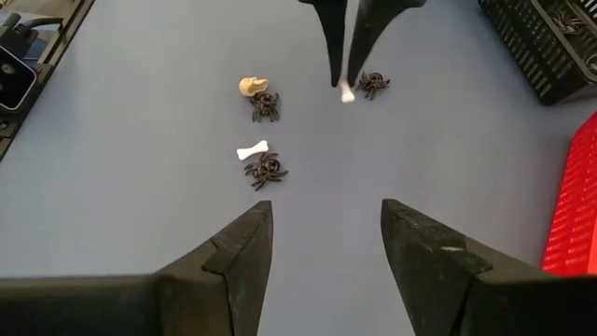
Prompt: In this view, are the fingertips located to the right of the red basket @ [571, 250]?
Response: nope

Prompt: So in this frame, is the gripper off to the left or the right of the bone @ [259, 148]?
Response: right

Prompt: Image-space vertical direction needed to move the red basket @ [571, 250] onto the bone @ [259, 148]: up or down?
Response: up

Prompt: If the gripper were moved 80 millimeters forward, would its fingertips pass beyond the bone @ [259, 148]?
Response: nope

